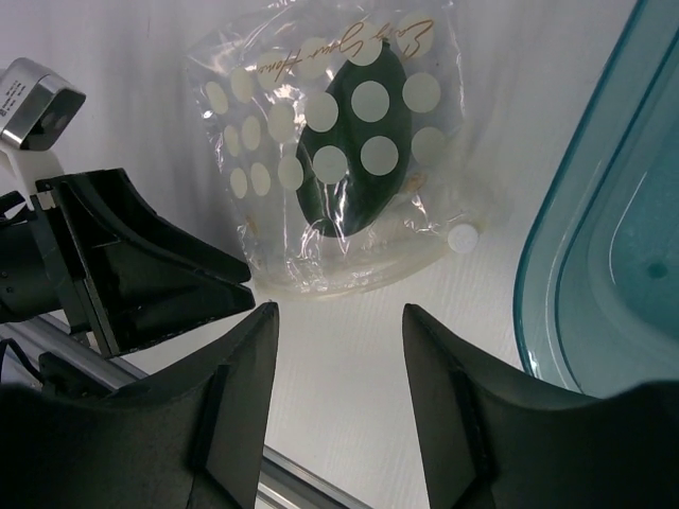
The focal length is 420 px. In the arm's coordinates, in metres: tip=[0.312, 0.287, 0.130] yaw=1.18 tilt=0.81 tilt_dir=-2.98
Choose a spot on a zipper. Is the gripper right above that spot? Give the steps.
Zipper: pixel (340, 284)
Going straight down, the gripper lands at: (435, 254)
Offset right in the picture ≈ -0.064 m
Offset up in the picture ≈ -0.025 m
Picture right, in the arm's axes = (cos(yaw), sin(yaw)) = (cos(1.18), sin(1.18)) = (0.381, 0.925)
Picture up, in the arm's axes = (-sin(yaw), cos(yaw)) = (-0.925, 0.381)
Move = offset right × picture right + offset up × picture up = -0.064 × (0.381, 0.925) + (-0.025) × (-0.925, 0.381) = (-0.001, -0.069) m
Goal = tip + move = (0.312, 0.287) + (-0.001, -0.069) = (0.311, 0.218) m
Distance to move = √((-0.001)² + (-0.069)²) = 0.069 m
Lined up (within 0.02 m)? 0.069 ≥ 0.02, so no
